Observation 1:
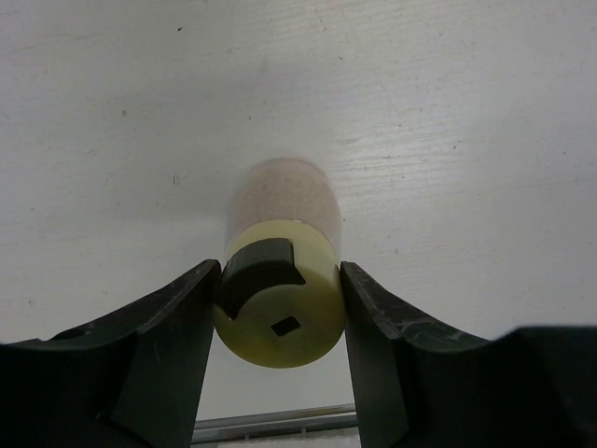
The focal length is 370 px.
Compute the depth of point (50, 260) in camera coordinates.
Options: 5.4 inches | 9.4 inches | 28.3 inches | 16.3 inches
9.4 inches

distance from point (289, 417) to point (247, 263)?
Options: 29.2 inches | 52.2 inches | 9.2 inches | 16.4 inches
9.2 inches

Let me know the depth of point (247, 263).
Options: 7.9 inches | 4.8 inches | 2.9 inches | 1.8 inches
4.8 inches

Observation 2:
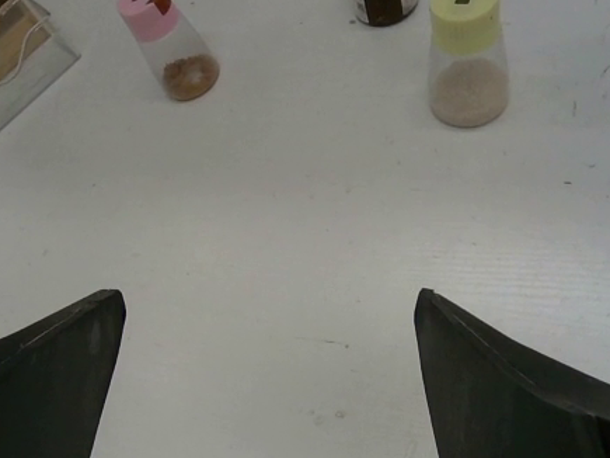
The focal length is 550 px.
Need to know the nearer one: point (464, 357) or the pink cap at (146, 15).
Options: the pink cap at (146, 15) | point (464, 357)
point (464, 357)

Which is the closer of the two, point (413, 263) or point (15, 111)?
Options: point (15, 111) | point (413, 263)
point (413, 263)

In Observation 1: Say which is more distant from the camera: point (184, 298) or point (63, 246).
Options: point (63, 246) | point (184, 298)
point (63, 246)

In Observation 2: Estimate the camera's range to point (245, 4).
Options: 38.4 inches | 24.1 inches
24.1 inches

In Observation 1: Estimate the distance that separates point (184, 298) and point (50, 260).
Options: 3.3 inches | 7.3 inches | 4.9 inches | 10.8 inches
7.3 inches

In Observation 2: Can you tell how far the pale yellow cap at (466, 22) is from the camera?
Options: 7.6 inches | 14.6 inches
14.6 inches

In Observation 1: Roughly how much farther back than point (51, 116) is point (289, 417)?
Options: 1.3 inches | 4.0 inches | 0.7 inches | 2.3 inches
4.0 inches

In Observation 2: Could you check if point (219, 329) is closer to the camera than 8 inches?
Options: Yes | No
No

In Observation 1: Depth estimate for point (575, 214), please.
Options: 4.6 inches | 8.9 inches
8.9 inches

